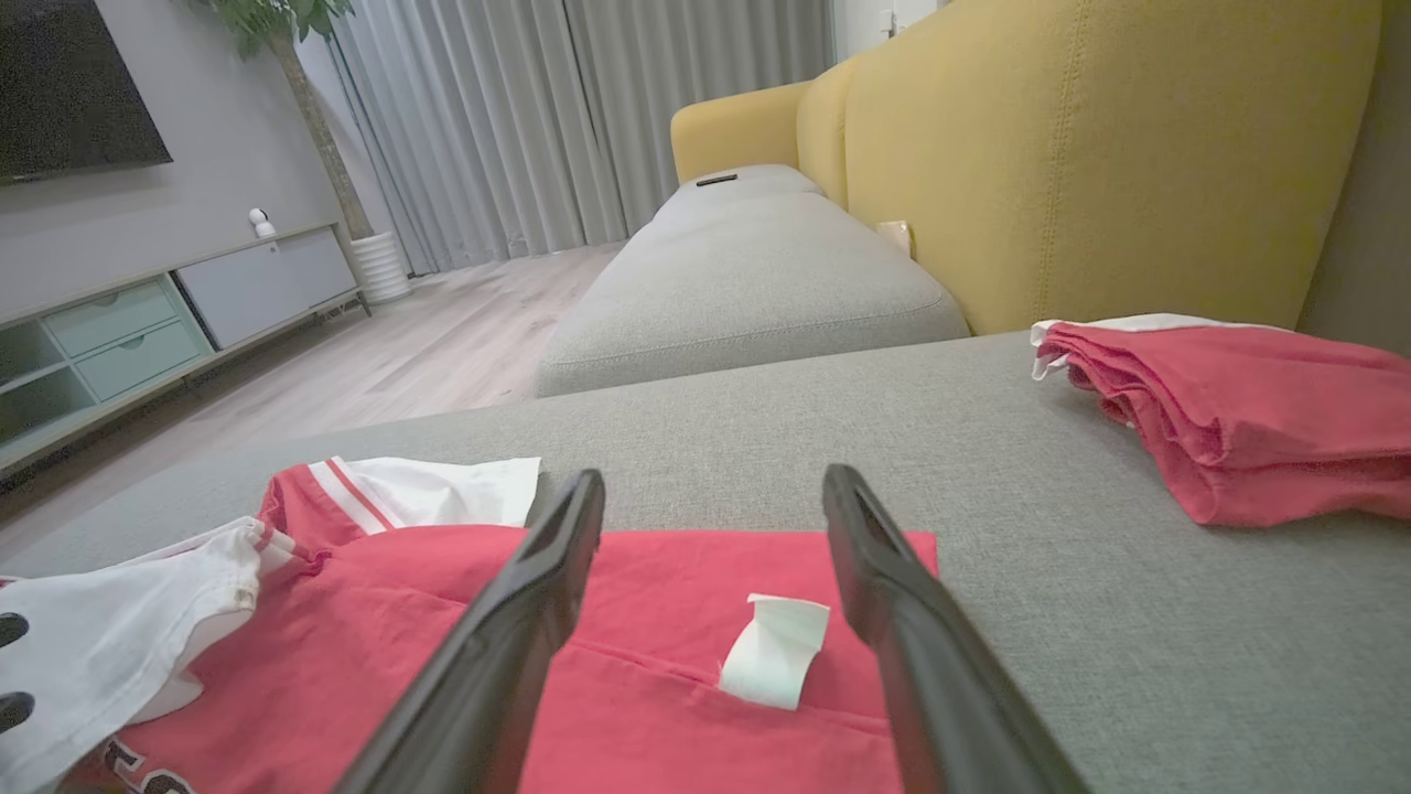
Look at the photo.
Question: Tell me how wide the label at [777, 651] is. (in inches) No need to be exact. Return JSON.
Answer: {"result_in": 1}

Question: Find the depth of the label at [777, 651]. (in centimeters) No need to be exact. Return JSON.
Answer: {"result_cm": 17}

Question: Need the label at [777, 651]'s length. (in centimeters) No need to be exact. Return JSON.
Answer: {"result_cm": 3}

